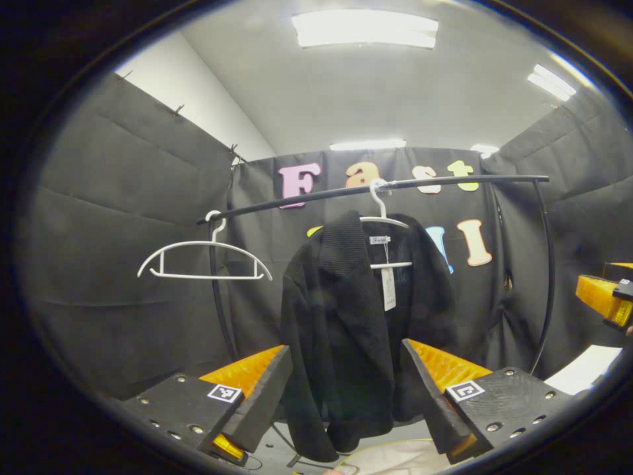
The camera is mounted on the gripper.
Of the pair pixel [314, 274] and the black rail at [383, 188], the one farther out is the black rail at [383, 188].
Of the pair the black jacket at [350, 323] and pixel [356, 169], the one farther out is pixel [356, 169].
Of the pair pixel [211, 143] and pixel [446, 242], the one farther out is pixel [211, 143].
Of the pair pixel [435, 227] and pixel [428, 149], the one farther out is pixel [428, 149].
